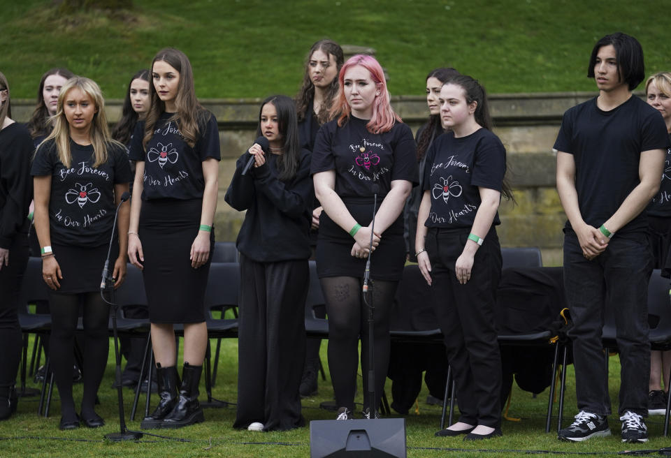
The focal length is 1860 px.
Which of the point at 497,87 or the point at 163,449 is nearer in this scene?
the point at 163,449

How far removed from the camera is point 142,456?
9086 mm

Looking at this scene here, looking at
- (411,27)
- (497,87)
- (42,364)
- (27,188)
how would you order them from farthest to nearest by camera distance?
(411,27) → (497,87) → (42,364) → (27,188)

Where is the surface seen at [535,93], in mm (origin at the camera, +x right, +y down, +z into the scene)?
(2391, -1629, 22266)

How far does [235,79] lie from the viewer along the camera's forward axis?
28250 millimetres

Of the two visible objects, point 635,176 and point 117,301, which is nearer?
point 635,176

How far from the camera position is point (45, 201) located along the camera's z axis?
10.9m

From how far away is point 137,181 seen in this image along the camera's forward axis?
11.2 metres

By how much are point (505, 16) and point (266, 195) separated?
82.7ft

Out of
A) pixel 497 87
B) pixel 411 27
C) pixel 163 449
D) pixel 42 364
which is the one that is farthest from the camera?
pixel 411 27

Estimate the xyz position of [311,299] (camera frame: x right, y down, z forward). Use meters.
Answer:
(-0.16, 0.48, 12.59)

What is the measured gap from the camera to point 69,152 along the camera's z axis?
11.0m

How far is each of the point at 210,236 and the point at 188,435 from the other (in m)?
1.28

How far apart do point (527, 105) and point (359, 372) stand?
25.6 feet

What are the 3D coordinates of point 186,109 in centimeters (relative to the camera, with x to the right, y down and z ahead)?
(-88, -70, 1092)

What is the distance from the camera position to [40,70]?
1167 inches

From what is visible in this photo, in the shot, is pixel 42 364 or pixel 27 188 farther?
pixel 42 364

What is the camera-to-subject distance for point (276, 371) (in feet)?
33.9

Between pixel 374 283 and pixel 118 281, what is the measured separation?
1.93 m

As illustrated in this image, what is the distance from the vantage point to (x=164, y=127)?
11.0 metres

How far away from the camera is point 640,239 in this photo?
9508 millimetres

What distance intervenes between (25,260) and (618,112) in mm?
4065

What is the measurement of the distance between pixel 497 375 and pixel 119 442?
203cm
